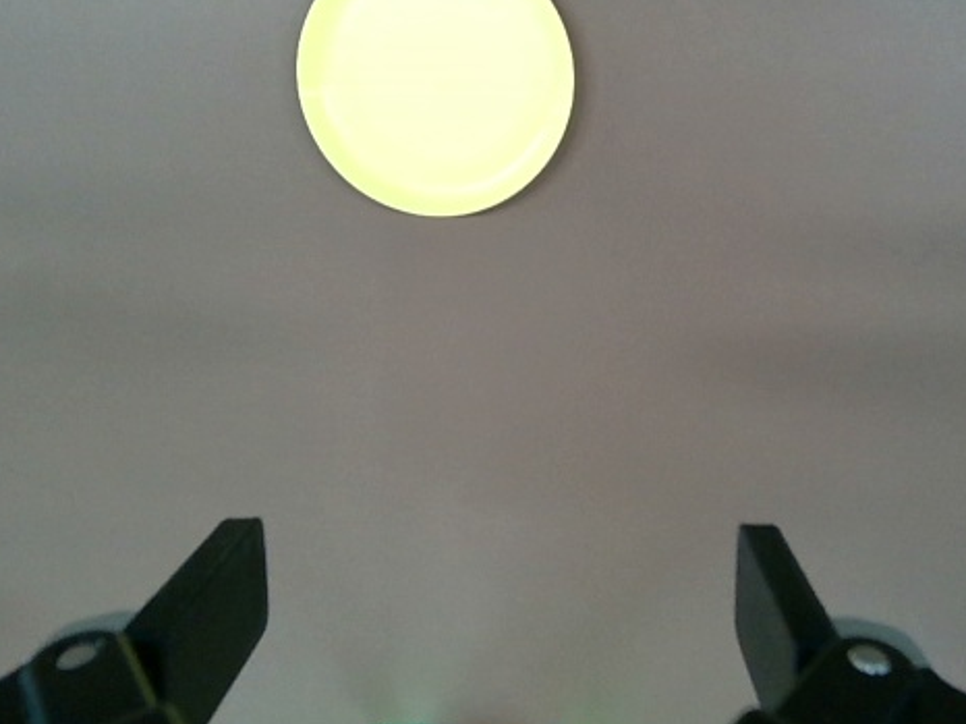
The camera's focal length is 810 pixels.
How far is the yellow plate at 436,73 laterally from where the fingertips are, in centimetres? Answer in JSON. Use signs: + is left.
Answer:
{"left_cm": 7.1}
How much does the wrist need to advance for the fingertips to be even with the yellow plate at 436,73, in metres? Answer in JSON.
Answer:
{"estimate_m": 0.399}
